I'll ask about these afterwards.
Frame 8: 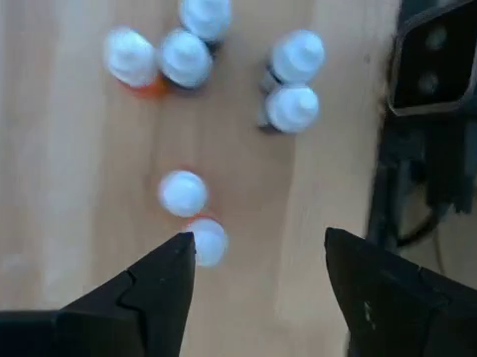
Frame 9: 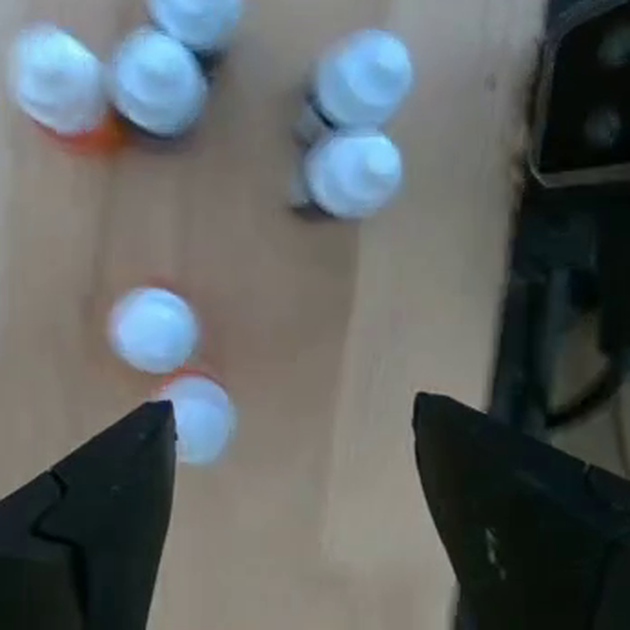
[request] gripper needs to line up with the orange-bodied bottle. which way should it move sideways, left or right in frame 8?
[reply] left
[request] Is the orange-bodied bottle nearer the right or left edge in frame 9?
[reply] left
